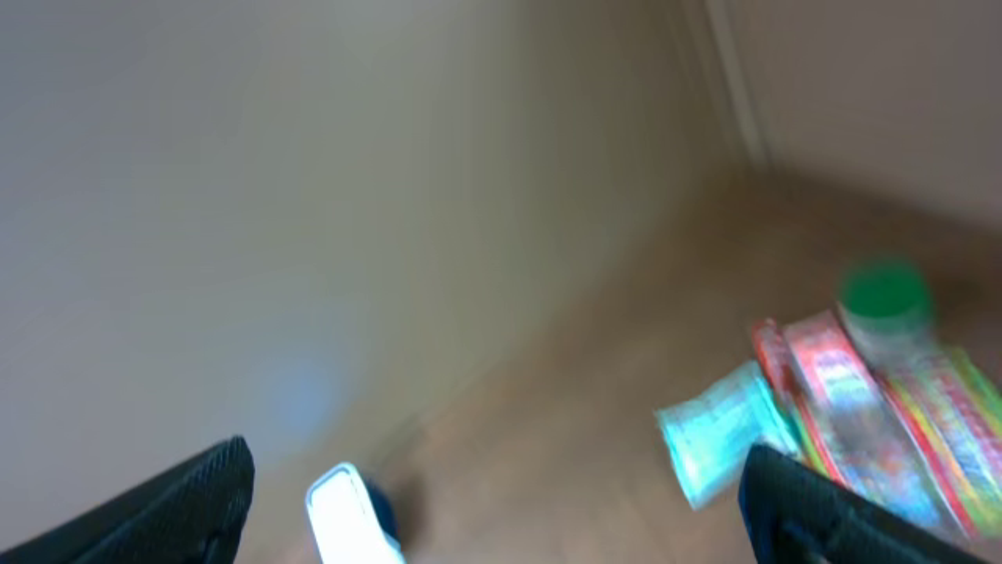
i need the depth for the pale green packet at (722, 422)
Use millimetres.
Approximately 523 millimetres

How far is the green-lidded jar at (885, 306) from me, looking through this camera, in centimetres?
Approximately 46.8 centimetres

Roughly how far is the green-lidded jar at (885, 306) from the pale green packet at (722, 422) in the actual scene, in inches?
Approximately 7.3 inches

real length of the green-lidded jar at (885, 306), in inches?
Approximately 4.0 inches

